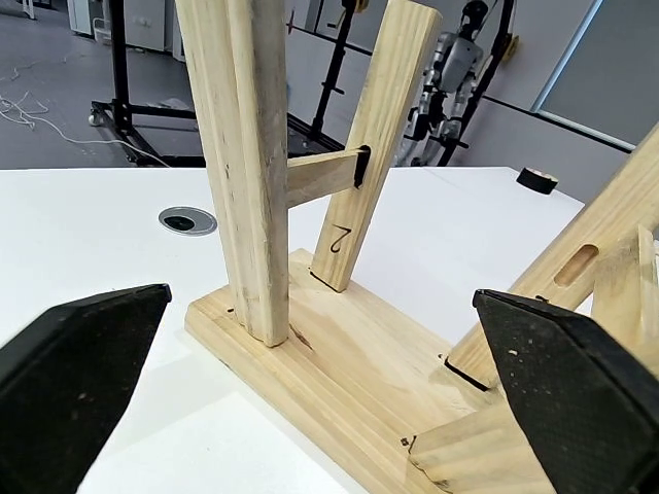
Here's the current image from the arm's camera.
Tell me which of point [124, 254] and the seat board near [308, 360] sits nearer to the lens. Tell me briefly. Should be the seat board near [308, 360].
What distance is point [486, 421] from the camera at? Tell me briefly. Roughly 14.1 centimetres.
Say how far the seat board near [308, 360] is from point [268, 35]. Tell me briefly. About 17.6 centimetres.
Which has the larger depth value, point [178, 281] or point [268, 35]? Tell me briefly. Point [178, 281].
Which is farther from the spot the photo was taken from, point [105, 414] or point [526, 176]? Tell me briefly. I think point [526, 176].
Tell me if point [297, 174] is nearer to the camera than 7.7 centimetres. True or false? false
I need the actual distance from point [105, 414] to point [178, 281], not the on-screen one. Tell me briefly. It's about 21.7 centimetres.
